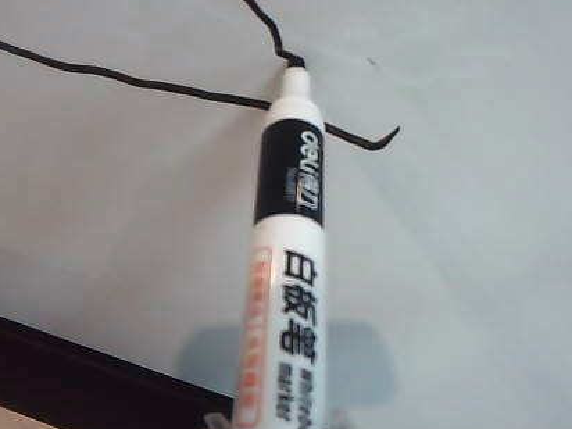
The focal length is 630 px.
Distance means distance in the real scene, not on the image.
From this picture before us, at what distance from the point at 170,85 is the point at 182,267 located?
0.077 m

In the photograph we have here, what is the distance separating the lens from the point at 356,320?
22.3cm

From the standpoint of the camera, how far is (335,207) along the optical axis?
0.637ft

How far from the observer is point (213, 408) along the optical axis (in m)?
0.284

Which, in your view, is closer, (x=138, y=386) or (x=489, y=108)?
(x=489, y=108)

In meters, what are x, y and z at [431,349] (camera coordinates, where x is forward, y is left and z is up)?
(0.219, -0.051, -0.047)

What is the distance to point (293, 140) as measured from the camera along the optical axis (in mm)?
134

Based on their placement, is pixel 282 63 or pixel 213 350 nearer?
pixel 282 63

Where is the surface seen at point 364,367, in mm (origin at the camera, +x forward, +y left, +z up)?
(237, -30, -57)

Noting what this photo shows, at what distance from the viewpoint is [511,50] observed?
0.145 metres

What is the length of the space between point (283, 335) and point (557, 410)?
154mm

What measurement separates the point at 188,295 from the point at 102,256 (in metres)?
0.036

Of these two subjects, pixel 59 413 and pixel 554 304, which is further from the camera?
pixel 59 413

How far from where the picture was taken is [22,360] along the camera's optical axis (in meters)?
0.298

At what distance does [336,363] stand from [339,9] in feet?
0.454

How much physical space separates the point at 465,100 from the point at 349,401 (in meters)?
0.143

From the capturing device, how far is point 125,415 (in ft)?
0.922

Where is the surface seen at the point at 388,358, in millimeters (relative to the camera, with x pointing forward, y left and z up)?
(230, -37, -53)

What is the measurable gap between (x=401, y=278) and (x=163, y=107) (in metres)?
0.092

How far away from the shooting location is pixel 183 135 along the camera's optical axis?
0.197 metres

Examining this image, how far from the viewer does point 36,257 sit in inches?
10.41
